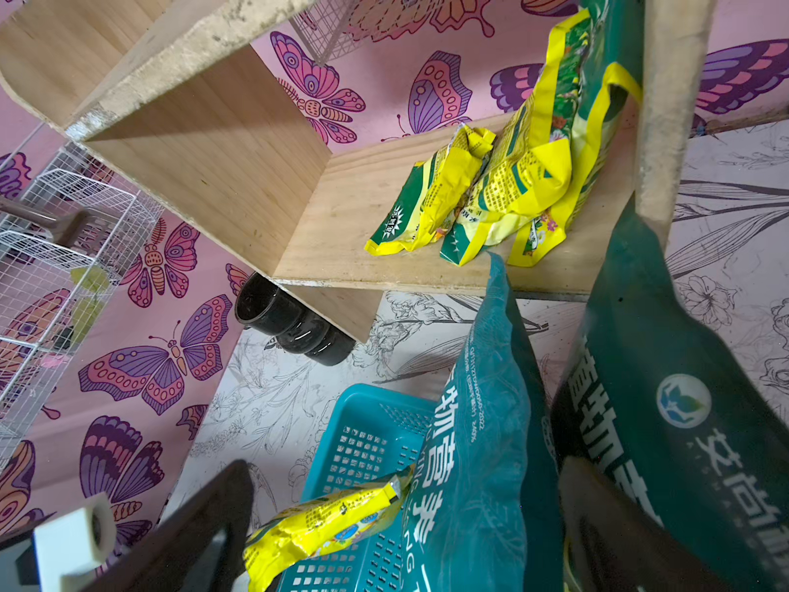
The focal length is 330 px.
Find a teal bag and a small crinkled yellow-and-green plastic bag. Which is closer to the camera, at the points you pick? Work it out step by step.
Teal bag: at (481, 506), depth ~ 14.6 cm
Small crinkled yellow-and-green plastic bag: at (421, 216), depth ~ 25.9 cm
Compare the depths: 14.6 < 25.9
Closer: teal bag
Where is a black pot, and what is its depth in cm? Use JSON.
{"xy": [270, 311], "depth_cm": 45.4}
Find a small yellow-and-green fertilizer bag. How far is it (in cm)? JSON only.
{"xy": [523, 181], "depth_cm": 18.5}
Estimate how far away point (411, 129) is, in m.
0.619
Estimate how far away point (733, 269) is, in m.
0.376
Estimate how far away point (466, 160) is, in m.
0.244
